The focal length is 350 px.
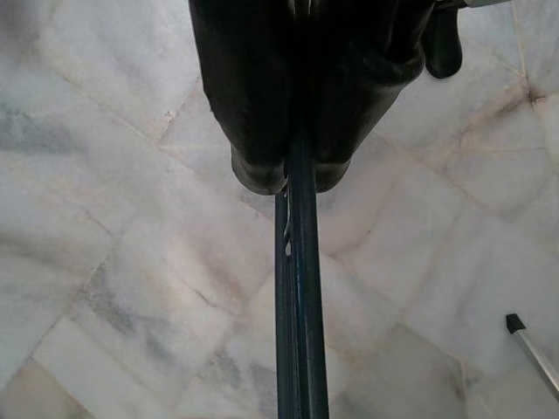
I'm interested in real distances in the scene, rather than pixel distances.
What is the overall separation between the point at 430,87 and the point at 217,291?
0.557m

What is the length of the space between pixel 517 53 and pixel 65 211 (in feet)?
2.946

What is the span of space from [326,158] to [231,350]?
694mm

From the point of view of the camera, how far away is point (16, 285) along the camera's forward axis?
67.9 centimetres

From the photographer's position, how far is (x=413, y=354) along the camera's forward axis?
708 mm

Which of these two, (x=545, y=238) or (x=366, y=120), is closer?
(x=366, y=120)

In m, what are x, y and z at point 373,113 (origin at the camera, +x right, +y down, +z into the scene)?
(0.018, -0.019, 0.066)

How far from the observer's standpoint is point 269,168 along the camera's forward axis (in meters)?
0.076

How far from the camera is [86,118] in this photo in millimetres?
642

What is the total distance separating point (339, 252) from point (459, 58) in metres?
0.422

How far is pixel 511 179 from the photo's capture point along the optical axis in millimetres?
671

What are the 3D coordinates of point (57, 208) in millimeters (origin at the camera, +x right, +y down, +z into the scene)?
(-426, -13, 662)

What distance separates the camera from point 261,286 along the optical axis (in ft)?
2.246

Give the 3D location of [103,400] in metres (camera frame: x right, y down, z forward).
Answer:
(-0.360, 0.380, 0.707)

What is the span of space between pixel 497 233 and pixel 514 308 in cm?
16.3

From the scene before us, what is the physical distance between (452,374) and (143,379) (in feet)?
2.088

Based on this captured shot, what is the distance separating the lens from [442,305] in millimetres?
697

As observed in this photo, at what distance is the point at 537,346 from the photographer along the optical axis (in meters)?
0.713

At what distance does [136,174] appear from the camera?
0.655m

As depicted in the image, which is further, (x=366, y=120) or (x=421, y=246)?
(x=421, y=246)

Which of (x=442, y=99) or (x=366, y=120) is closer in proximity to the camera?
(x=366, y=120)
